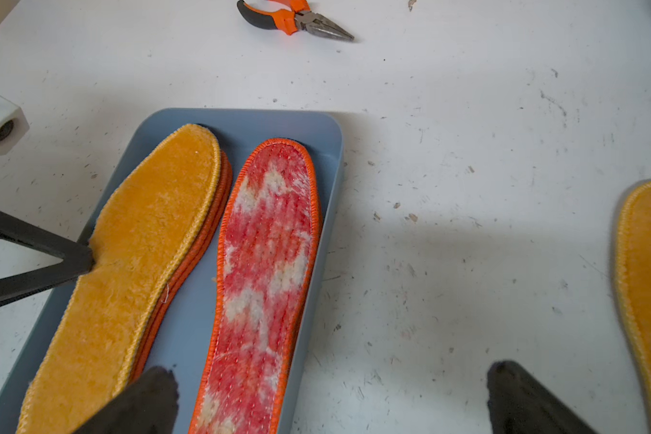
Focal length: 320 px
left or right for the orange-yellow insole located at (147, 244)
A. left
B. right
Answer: A.
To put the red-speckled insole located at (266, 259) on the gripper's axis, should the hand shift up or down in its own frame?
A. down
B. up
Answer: A.
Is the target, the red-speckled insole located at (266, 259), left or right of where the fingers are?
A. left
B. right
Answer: A.
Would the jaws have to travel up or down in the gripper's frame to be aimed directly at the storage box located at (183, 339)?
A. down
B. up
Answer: A.
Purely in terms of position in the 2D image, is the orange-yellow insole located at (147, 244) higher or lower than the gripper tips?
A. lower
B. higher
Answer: B.
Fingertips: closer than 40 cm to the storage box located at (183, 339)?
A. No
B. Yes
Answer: B.
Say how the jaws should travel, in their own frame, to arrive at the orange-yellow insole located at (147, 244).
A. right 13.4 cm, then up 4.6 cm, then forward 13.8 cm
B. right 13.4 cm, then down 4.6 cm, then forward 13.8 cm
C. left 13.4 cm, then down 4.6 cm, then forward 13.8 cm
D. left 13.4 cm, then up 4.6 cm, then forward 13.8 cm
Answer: C.
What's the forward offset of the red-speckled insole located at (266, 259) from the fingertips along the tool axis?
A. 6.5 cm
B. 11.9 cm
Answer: B.
